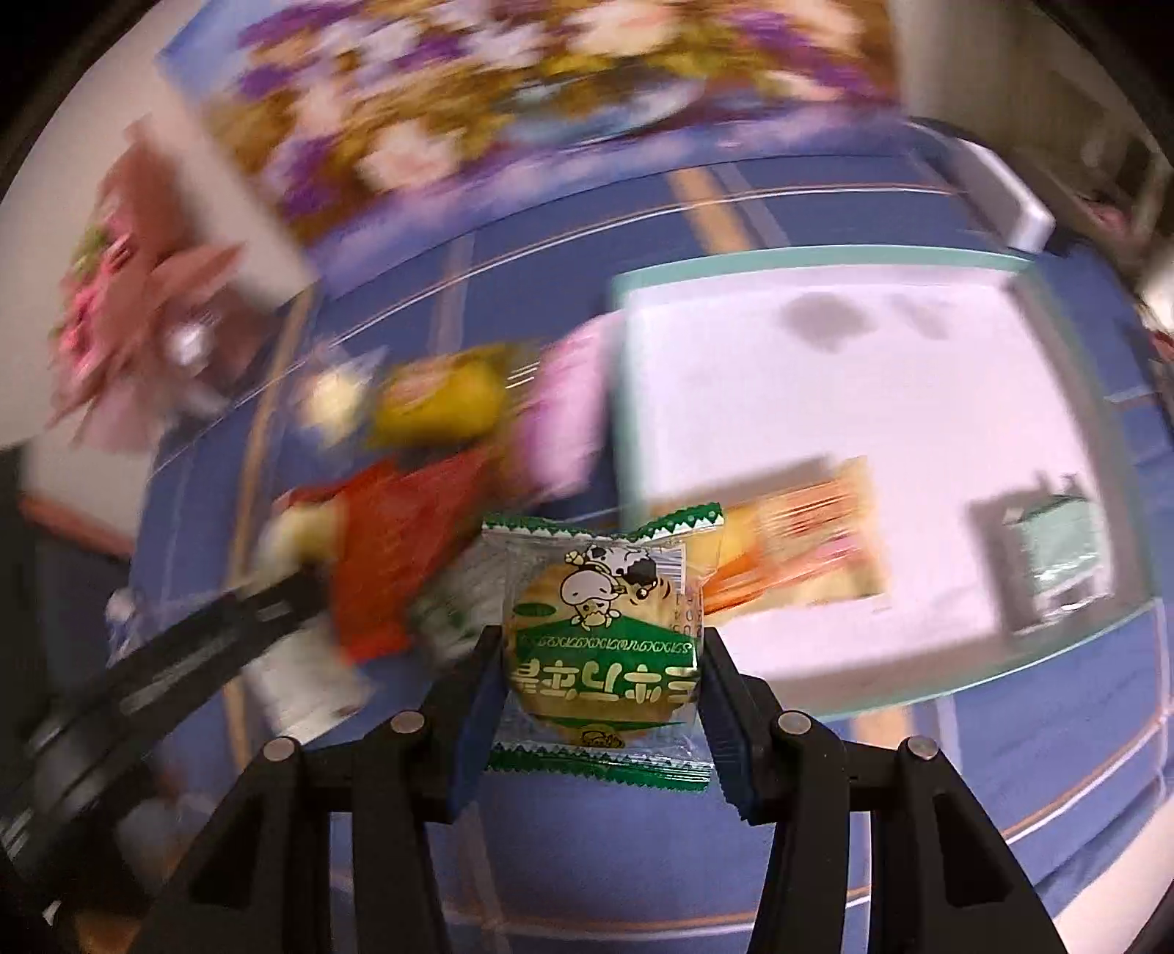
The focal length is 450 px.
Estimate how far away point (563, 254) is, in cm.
29.1
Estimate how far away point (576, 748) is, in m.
0.10
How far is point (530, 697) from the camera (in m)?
0.10
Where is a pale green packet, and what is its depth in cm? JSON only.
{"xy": [601, 614], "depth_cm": 10.3}
